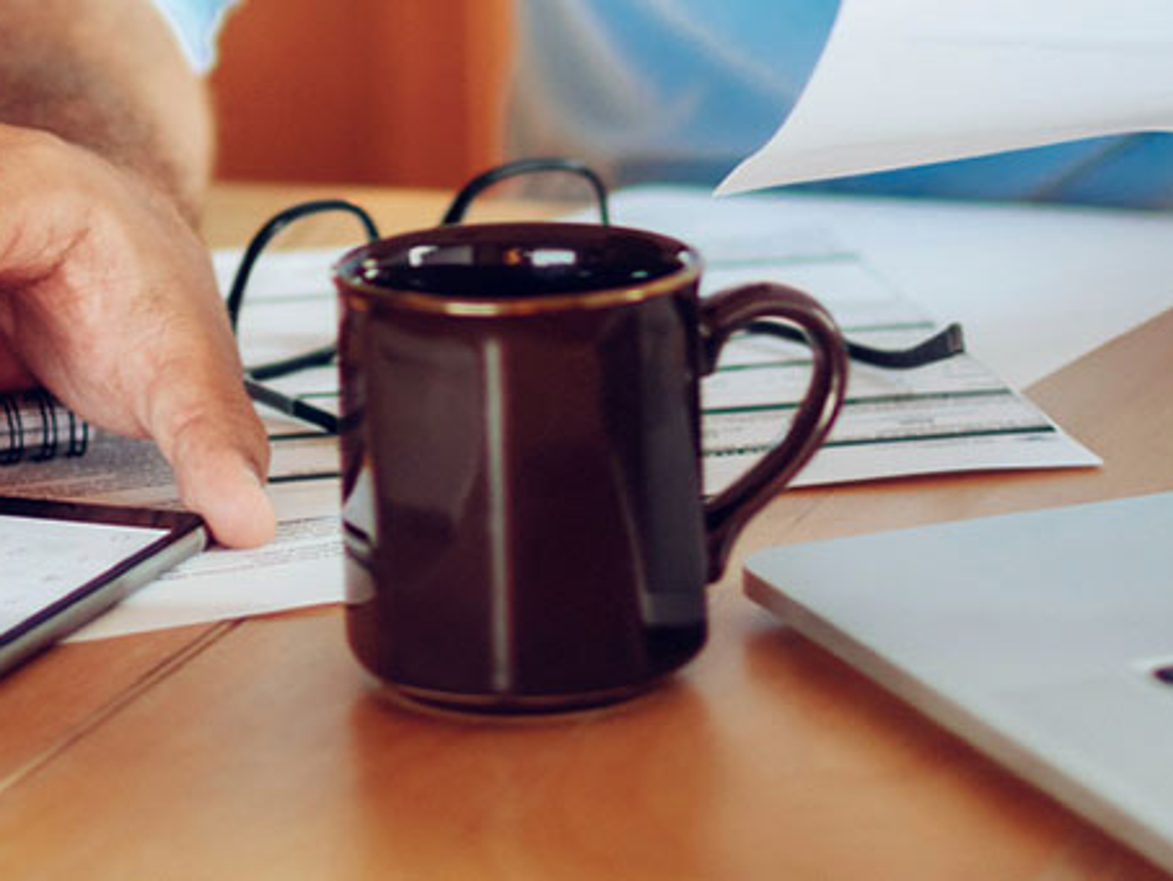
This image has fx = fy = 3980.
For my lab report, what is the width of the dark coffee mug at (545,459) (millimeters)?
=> Approximately 79 mm.
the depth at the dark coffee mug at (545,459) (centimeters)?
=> The camera is 72.4 cm from the dark coffee mug at (545,459).
